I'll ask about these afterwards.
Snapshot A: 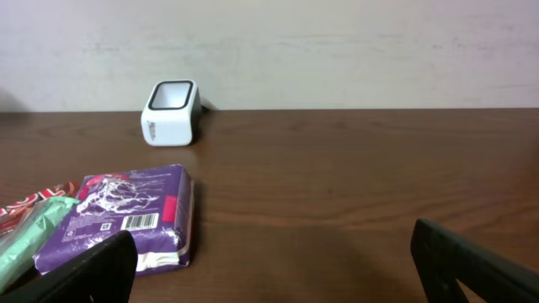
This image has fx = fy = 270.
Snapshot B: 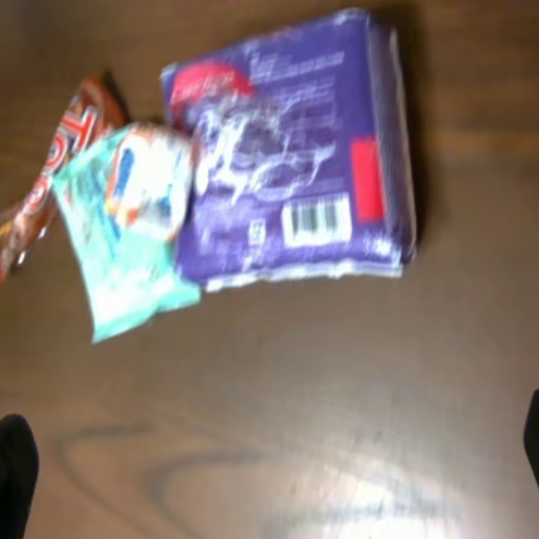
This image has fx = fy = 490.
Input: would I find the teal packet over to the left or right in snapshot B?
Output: left
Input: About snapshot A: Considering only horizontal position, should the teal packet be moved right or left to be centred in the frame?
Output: right
